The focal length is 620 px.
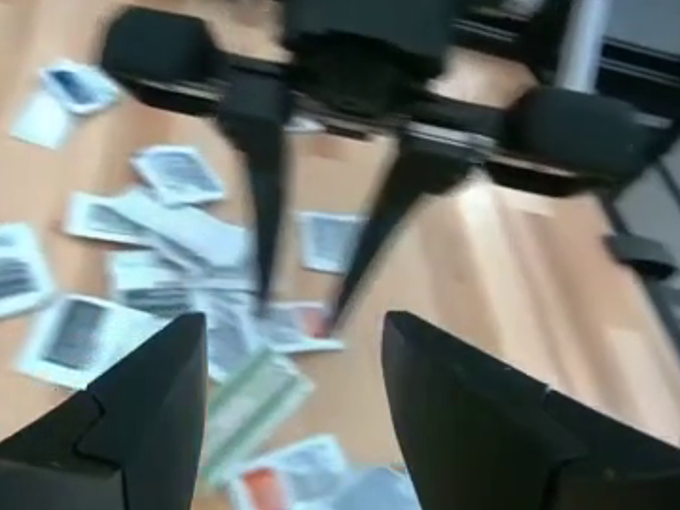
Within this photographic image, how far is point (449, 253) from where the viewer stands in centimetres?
44.0

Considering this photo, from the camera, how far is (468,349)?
9.3 centimetres

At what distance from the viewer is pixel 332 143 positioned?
47.0 centimetres

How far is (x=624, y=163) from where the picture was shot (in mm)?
207

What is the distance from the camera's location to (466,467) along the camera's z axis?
7.9 cm

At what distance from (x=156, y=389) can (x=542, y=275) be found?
0.422m

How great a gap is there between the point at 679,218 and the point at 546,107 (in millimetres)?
2262

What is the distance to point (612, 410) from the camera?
1.325ft

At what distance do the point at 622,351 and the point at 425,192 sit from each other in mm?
287

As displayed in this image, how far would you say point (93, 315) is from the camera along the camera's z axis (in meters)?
0.302

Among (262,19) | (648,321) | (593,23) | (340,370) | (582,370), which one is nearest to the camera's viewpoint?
(340,370)

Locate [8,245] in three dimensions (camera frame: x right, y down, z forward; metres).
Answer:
(-0.179, -0.005, 0.309)

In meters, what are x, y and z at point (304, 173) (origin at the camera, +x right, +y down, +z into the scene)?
(-0.027, -0.058, 0.435)

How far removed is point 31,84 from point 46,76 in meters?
0.012

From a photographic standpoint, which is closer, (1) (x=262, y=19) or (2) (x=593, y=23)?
(1) (x=262, y=19)

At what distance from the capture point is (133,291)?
1.052 feet

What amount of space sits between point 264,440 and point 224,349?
0.051m

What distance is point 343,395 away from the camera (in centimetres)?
33.6

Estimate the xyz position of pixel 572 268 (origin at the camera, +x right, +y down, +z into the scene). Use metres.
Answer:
(0.167, 0.009, 0.480)

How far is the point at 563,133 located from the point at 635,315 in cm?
30.8

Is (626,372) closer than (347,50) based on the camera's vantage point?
No

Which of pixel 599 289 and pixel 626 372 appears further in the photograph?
pixel 599 289

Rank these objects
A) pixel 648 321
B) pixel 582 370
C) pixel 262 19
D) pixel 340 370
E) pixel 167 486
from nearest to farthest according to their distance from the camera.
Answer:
pixel 167 486, pixel 340 370, pixel 582 370, pixel 648 321, pixel 262 19
